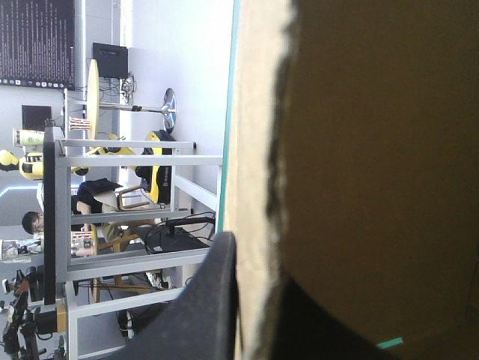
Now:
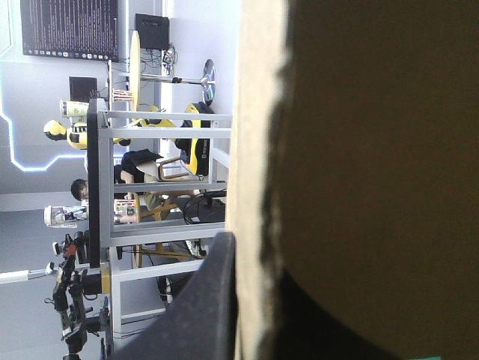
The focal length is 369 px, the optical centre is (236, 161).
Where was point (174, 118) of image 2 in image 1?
[133, 145]
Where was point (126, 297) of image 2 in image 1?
[83, 335]
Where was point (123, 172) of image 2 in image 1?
[79, 203]
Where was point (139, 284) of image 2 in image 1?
[97, 320]
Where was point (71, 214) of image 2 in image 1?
[24, 247]
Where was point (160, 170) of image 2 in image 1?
[119, 200]
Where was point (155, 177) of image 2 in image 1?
[113, 207]
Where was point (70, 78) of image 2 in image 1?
[23, 106]
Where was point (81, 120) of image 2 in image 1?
[36, 149]
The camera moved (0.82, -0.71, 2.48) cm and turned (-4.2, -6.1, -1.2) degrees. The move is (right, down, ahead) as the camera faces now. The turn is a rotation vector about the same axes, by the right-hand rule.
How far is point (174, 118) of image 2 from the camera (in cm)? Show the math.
In image 1: (133, 145)
Lens distortion: small
With the camera's turn undone = (133, 145) rotated by (4.2, 6.1, 1.2) degrees = (174, 117)
Shift in y = 117 − 118 = -1 px, too small to triangulate
Depth by eye ≈ 272.0 cm
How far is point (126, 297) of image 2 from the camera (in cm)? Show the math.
In image 1: (83, 335)
Lens distortion: small
With the camera's turn undone = (83, 335) rotated by (4.2, 6.1, 1.2) degrees = (128, 295)
Shift in x = 128 − 126 = 2 px, too small to triangulate
Depth by eye ≈ 220.2 cm
